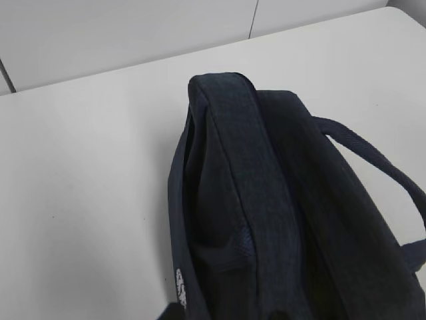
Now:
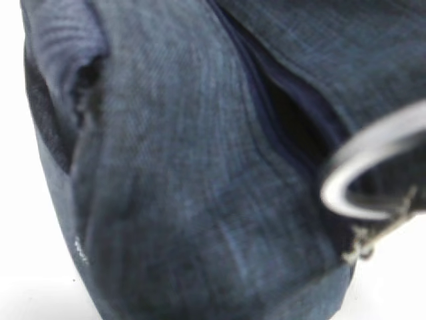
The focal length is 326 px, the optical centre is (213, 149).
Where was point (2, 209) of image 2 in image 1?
[128, 190]
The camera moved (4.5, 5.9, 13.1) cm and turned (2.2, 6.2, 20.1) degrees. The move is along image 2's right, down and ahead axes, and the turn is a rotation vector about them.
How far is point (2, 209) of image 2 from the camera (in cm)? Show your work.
In image 1: (128, 190)
Lens distortion: small
Corrected for the turn = (128, 190) rotated by (-2.2, -6.2, -20.1) degrees = (112, 238)
Shift in x = 112 - 2 = 110 px
Pixels from centre = 112 - 213 = -101 px
Depth = (focal length · move right - pixels from centre · move ahead) / shift = (326 · 4.5 - (-101) · 13.1) / 110 = (1467 - (-1323.1)) / 110 = 2790.1 / 110 = 25.4 cm
